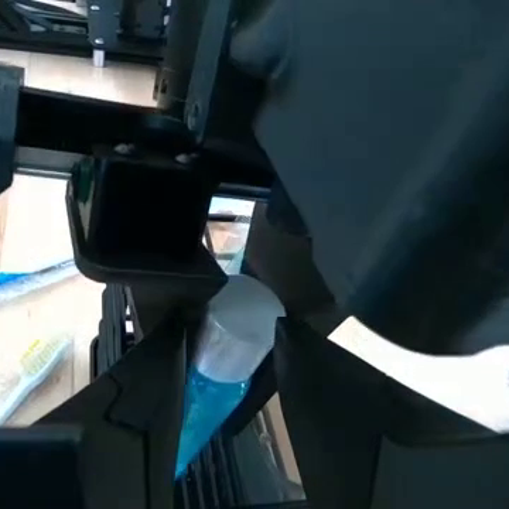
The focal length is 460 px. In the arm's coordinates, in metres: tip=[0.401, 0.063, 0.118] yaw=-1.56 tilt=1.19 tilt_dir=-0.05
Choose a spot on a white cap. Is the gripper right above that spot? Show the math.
White cap: pixel (241, 320)
Where the gripper would land: (231, 334)
Error right in the picture ≈ 0.003 m
Error up in the picture ≈ 0.006 m
Picture right, in the arm's axes = (cos(yaw), sin(yaw)) = (cos(-1.56), sin(-1.56)) = (0.011, -1.000)
Picture up, in the arm's axes = (-sin(yaw), cos(yaw)) = (1.000, 0.011)
Move = error right × picture right + error up × picture up = 0.003 × (0.011, -1.000) + 0.006 × (1.000, 0.011) = (0.006, -0.003) m
Goal = tip + move = (0.401, 0.063) + (0.006, -0.003) = (0.407, 0.060) m
Distance to move = √(0.006² + (-0.003)²) = 0.007 m
Lined up (within 0.02 m)? 0.007 < 0.02, so yes
